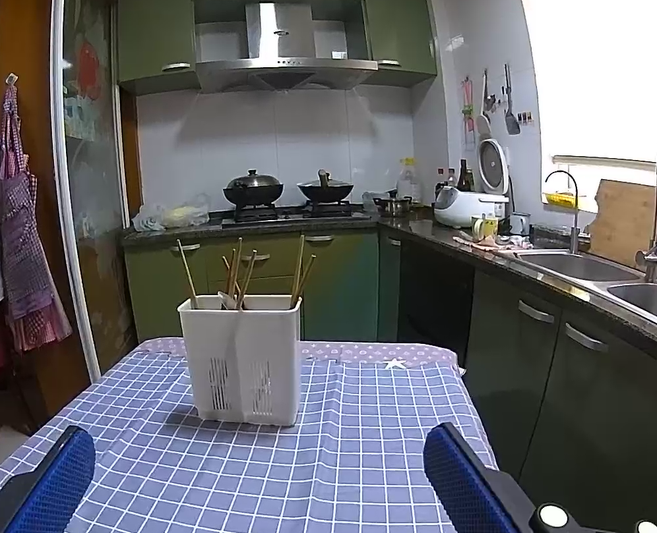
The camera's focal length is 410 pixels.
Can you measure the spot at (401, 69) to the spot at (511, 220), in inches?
About 41.5 in.

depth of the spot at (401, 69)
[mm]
2080 mm, roughly.

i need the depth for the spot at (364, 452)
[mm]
About 435 mm from the camera.

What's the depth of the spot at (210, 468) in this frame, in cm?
It's about 39.9 cm away.

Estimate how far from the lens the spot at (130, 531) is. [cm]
29.0 cm from the camera.

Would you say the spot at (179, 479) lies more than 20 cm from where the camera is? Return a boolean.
True

